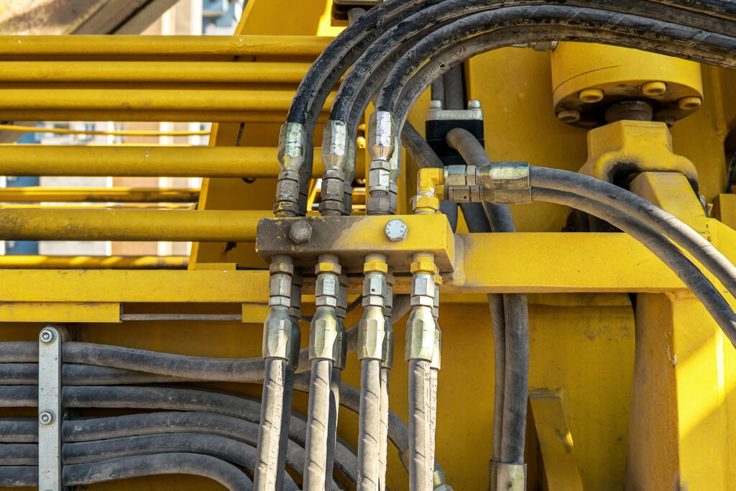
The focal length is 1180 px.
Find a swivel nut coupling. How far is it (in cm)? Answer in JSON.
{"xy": [373, 309], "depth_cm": 146.8}
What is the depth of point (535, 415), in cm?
178.4
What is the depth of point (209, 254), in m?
2.129
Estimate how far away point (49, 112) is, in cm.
191.8
